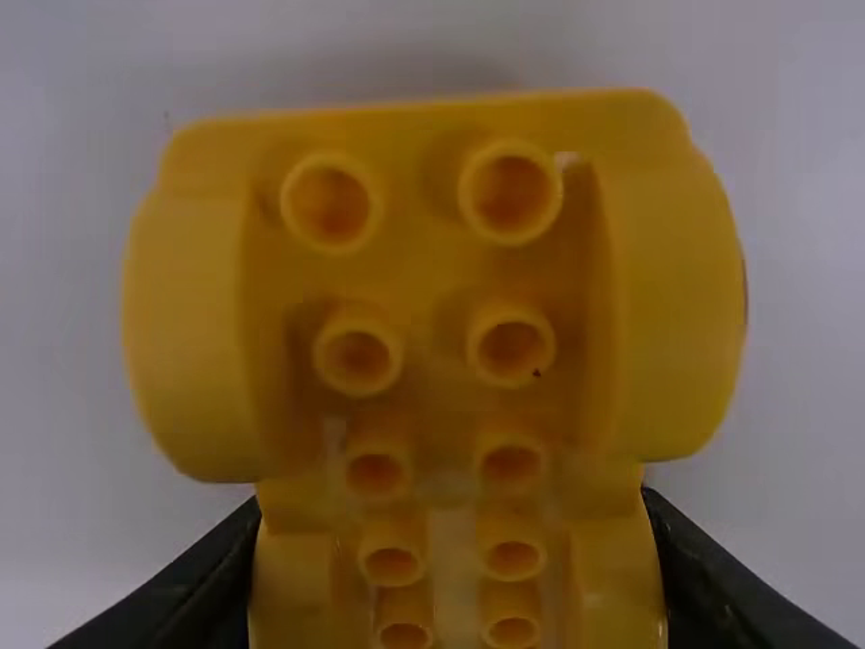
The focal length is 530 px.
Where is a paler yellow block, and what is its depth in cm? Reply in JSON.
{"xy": [434, 321], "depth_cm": 6.0}
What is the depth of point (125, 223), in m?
0.078
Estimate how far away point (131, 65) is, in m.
0.068
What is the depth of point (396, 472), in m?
0.066
